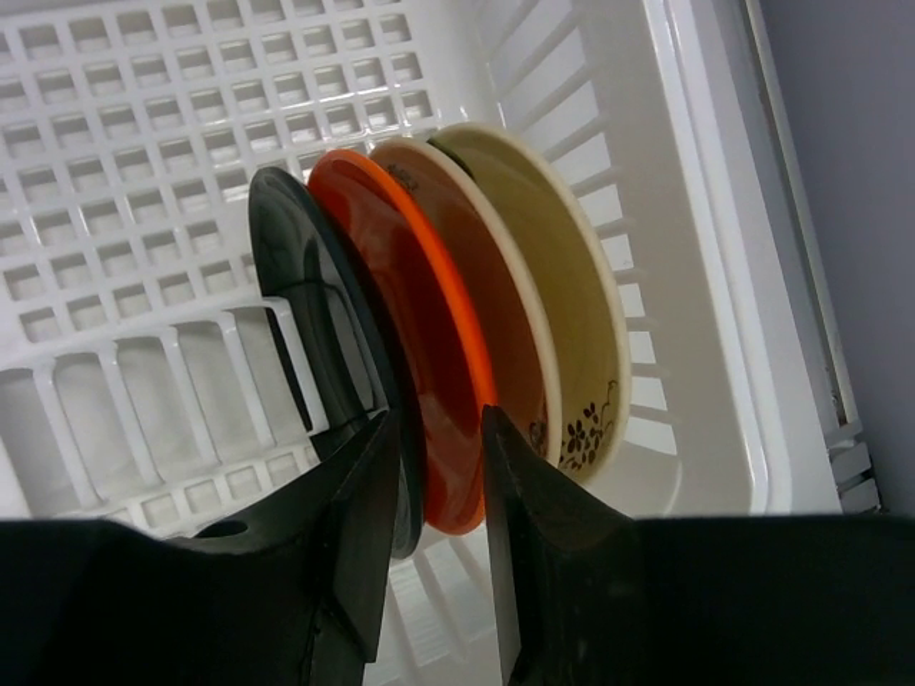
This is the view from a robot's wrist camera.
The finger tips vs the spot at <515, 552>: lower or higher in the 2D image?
Higher

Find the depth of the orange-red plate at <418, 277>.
About 6.6 inches

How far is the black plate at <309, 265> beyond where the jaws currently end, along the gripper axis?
About 2.4 inches

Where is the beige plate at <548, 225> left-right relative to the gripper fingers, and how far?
1.3 inches to the right

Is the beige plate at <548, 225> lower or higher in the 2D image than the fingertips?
Higher

